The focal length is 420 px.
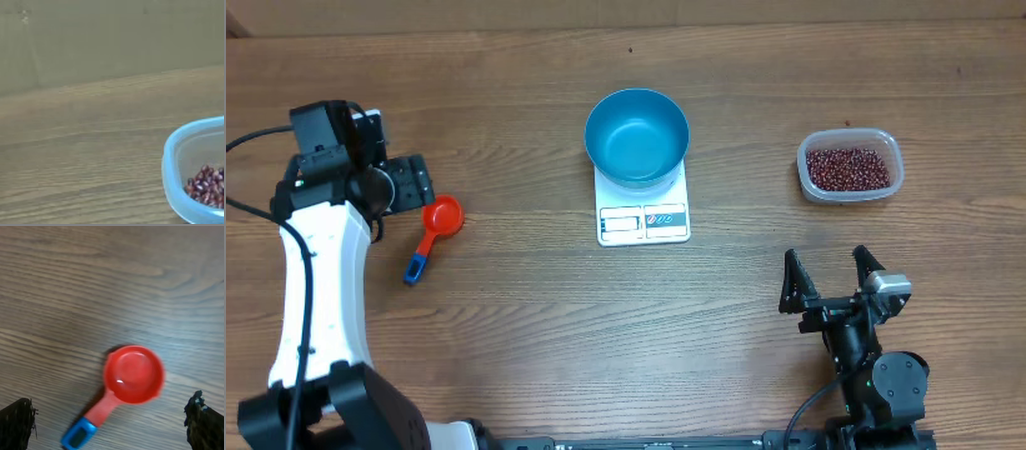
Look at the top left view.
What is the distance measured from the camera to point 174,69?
2.024ft

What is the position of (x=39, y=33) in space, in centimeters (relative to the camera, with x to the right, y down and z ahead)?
(-10.8, -11.5, 60.1)

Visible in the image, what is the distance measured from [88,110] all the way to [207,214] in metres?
0.32

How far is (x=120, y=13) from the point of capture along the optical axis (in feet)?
1.91

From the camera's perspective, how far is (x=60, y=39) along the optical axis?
1.977 feet

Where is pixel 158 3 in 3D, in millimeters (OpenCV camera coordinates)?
(62, -150, 575)

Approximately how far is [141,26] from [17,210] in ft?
1.05

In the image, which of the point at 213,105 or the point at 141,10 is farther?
the point at 141,10

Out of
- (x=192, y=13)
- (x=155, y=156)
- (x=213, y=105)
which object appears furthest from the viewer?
(x=192, y=13)

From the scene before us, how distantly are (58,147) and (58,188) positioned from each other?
7.7cm

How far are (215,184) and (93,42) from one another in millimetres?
333

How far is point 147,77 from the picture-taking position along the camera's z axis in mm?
609

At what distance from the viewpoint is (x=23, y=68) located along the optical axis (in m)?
0.62

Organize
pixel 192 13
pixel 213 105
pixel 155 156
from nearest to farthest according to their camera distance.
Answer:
pixel 155 156 → pixel 213 105 → pixel 192 13

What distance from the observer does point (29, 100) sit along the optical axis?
608 millimetres

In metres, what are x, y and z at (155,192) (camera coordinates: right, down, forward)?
(0.039, 0.073, 0.388)

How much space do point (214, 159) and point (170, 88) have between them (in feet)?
0.75

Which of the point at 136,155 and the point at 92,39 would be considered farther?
the point at 92,39

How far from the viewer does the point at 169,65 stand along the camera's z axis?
0.62 m

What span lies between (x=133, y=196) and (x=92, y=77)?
278mm

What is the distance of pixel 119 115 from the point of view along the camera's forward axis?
1.713 feet

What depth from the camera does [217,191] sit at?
1.058 feet

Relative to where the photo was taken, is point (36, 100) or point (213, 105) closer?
point (213, 105)
